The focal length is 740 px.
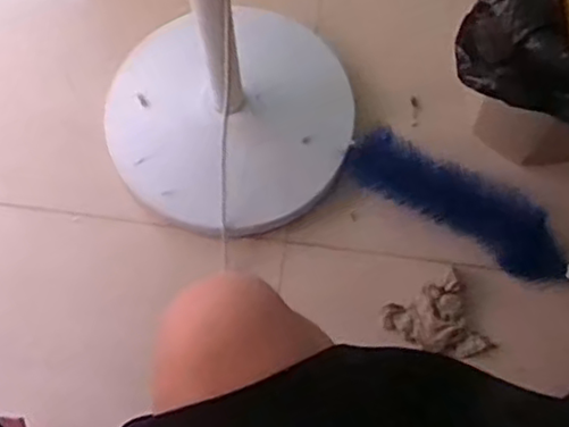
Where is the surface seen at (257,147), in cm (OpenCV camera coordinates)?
(-3.7, -9.0, 99.8)

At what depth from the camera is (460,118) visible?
42.79 inches

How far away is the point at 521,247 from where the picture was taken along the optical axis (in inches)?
40.24

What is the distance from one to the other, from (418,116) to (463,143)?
0.255 ft

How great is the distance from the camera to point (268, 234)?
1.01 metres

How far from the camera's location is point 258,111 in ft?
3.30

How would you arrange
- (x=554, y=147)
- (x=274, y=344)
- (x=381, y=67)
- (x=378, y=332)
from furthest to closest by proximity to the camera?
(x=381, y=67)
(x=554, y=147)
(x=378, y=332)
(x=274, y=344)

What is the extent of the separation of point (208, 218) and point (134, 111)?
18.6 cm

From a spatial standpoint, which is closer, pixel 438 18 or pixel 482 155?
pixel 482 155

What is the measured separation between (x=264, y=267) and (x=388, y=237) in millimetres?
180

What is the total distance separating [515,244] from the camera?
1025 mm

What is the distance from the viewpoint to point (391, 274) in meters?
0.98

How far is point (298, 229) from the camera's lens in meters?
1.01

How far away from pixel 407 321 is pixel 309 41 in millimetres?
411

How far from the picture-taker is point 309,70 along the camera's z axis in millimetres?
1032

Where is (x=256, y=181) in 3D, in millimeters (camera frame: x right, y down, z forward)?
(-38, -43, 991)

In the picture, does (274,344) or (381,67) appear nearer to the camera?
(274,344)

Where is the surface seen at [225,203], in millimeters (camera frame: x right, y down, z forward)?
(-78, -13, 979)

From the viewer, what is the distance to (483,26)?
2.753ft

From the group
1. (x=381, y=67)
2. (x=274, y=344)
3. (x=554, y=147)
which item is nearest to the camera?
(x=274, y=344)

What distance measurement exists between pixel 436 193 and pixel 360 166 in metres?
0.11

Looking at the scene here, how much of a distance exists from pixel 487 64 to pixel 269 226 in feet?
1.14
